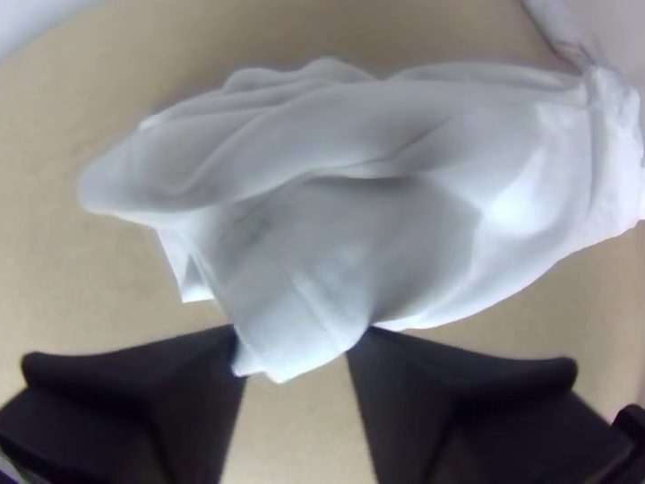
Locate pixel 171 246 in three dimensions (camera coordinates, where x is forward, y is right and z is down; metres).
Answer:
(0.120, -0.064, 0.002)

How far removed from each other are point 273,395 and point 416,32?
10.47 inches

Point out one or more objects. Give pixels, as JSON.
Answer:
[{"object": "shirt", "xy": [392, 207]}]

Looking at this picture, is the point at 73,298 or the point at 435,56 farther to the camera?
the point at 435,56

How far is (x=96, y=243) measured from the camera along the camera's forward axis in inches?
4.50

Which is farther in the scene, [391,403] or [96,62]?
[96,62]

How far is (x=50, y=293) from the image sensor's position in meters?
0.10

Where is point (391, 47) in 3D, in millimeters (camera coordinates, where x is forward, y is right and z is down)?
(186, 52, -139)

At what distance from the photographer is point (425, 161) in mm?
142

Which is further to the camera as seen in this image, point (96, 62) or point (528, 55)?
point (528, 55)

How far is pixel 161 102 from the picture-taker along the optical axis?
0.14 metres

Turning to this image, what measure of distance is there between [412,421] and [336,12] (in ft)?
0.80

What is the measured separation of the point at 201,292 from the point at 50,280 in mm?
80

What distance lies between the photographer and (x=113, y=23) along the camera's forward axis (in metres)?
0.14

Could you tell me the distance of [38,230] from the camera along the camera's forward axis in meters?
0.11

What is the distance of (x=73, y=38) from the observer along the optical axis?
0.422ft

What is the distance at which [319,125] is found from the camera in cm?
13.4

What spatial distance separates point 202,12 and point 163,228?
15.5 centimetres
